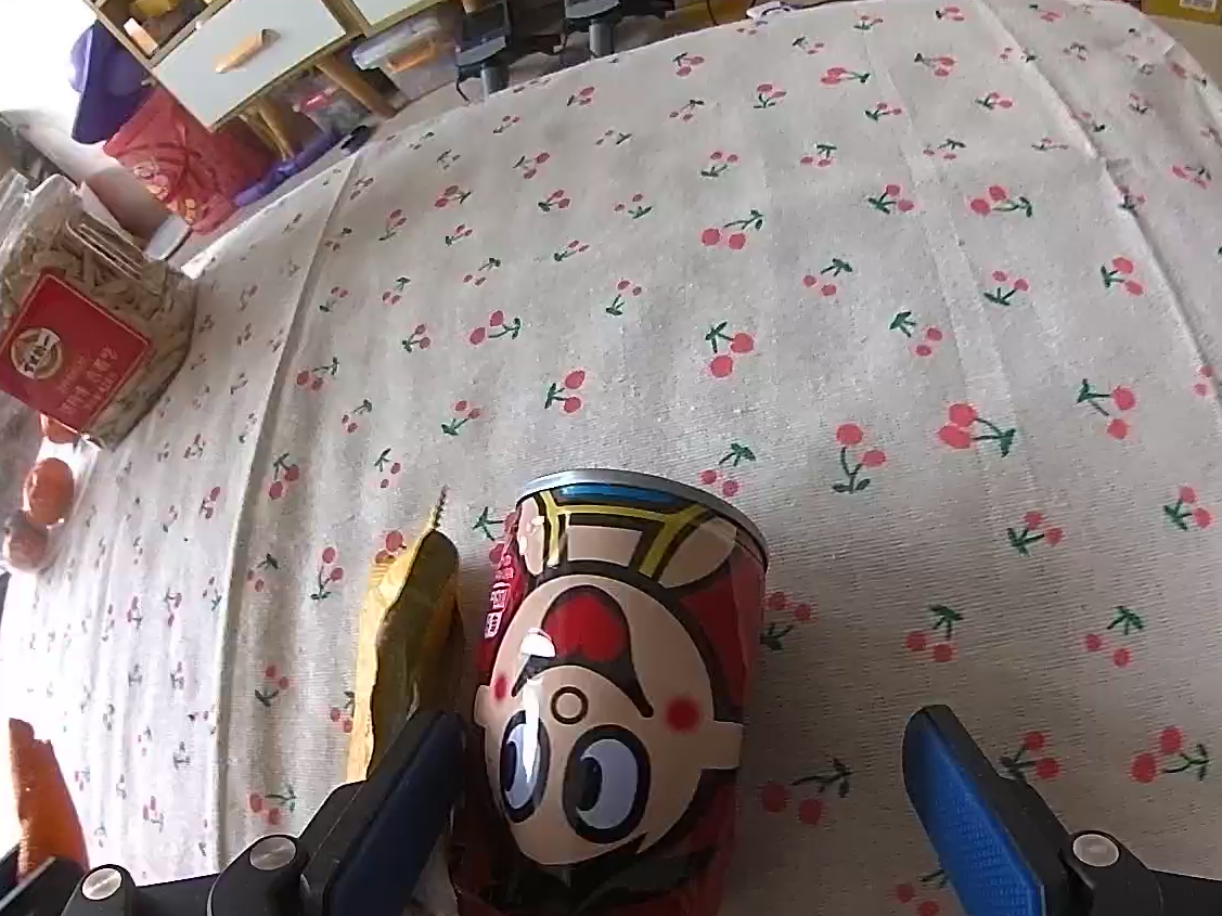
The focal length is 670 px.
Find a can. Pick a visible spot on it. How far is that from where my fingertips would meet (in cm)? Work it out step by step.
Where the fingertips would meet: at (689, 724), depth ≈ 12.9 cm
Can: at (621, 721), depth ≈ 9.7 cm
Forward = object depth - fingertip depth = 9.7 - 12.9 = -3.2 cm
Right of the fingertips ≈ -1.0 cm
Down from the fingertips ≈ -1.0 cm
Total distance = sqrt(forward^2 + right^2 + down^2) = sqrt((-3.2)^2 + (-1.0)^2 + (-1.0)^2) = 3.5 cm
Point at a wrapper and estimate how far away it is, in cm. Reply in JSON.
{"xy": [410, 634], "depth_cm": 13.4}
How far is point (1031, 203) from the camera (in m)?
0.157
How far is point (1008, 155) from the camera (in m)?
0.164
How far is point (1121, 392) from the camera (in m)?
0.134
